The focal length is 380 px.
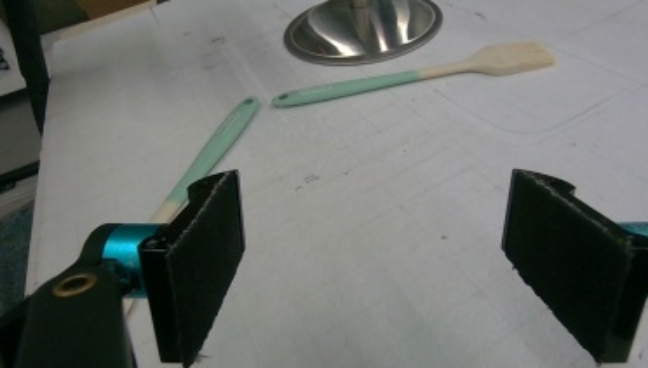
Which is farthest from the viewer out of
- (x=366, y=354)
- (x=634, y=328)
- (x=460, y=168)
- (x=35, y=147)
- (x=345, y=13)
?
(x=35, y=147)

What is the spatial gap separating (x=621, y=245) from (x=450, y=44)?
0.913ft

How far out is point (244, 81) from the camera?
321mm

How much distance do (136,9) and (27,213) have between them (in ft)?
1.03

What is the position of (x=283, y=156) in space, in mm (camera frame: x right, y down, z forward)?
(-26, -18, 245)

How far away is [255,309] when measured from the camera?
17.4 cm

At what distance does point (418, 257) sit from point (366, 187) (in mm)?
53

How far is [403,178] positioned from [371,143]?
3.7 centimetres

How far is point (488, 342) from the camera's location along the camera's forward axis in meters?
0.15

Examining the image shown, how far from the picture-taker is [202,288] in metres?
0.08

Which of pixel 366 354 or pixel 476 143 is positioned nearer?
pixel 366 354

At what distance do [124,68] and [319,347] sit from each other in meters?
0.35

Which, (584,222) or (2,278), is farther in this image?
(2,278)

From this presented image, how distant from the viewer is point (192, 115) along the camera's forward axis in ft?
0.97

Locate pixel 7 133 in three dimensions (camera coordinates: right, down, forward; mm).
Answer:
(-1359, -218, 1652)

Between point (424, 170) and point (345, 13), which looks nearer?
point (424, 170)

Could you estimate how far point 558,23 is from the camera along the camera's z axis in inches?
11.82

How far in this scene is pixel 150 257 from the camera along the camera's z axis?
0.224ft

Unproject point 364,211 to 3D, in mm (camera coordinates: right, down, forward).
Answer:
(22, 15, 201)

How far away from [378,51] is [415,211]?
0.17 metres

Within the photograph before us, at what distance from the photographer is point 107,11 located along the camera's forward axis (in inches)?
67.08

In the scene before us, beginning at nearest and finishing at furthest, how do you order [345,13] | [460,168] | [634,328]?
1. [634,328]
2. [460,168]
3. [345,13]

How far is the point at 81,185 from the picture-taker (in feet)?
0.85
